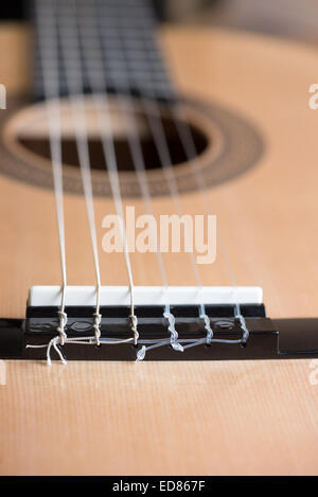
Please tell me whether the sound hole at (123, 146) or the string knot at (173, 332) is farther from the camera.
the sound hole
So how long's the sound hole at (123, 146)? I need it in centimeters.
8.5 centimetres
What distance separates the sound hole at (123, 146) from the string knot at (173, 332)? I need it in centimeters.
16.7 centimetres
